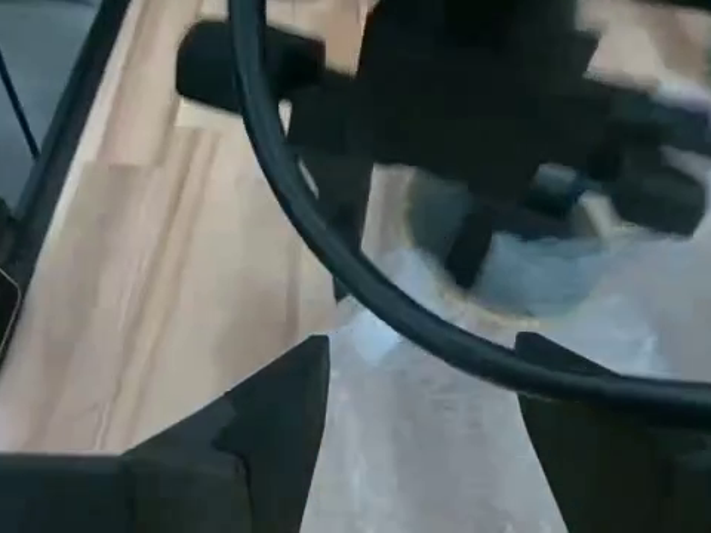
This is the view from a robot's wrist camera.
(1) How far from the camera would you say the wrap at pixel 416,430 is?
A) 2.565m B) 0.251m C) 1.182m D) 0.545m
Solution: B
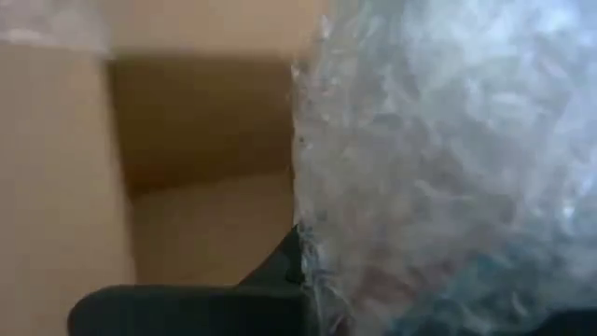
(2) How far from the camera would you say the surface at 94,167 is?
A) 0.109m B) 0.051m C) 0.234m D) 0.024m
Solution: A
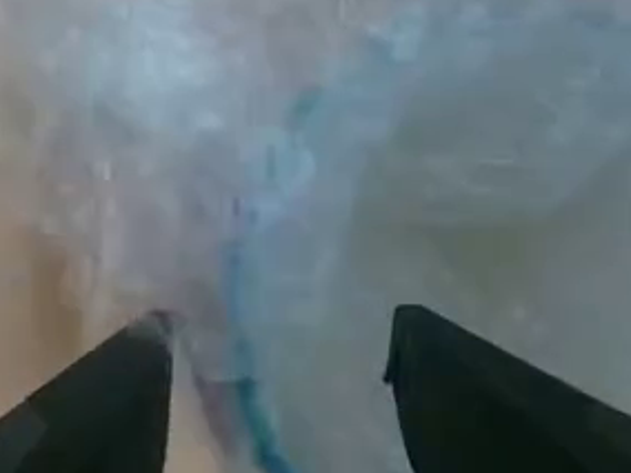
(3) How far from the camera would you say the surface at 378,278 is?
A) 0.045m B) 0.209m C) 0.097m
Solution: B
